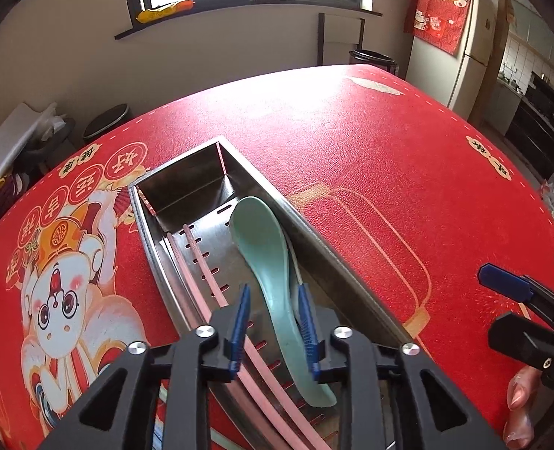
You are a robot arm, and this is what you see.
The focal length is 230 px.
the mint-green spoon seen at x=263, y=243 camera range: 155 mm
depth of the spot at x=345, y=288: 122 mm
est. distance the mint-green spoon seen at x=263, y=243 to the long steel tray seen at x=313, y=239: 39 mm
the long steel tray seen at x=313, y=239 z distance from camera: 131 mm
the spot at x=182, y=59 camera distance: 778 mm
